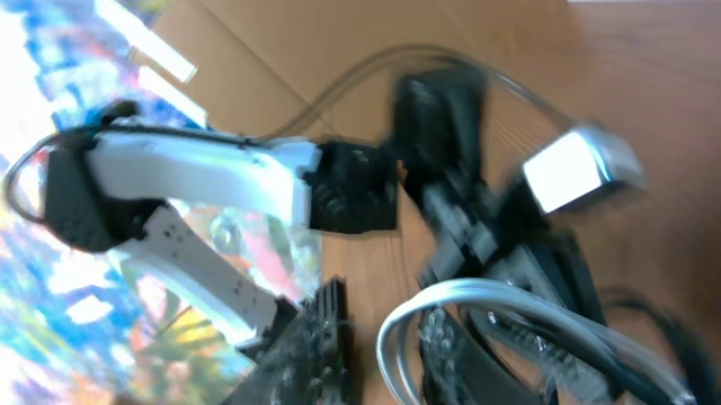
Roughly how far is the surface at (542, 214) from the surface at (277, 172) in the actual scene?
7.4 in
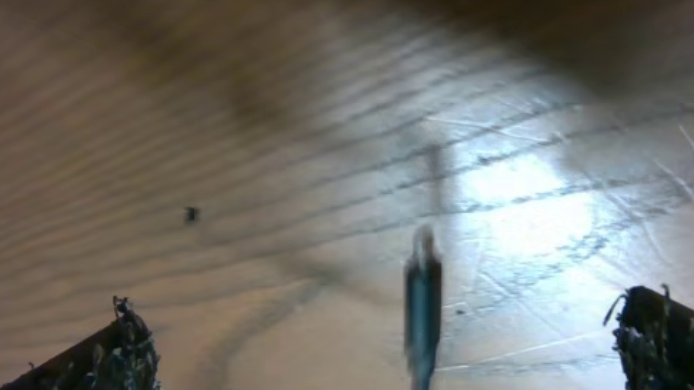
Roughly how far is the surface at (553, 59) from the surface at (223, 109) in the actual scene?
3.3 in
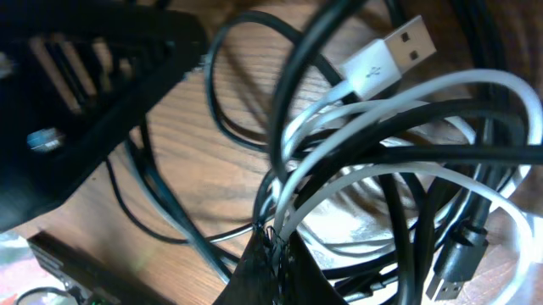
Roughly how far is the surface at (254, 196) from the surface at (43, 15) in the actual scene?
5.0 in
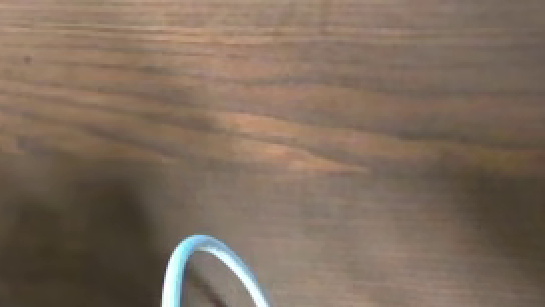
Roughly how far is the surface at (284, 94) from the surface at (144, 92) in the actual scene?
3.2 in
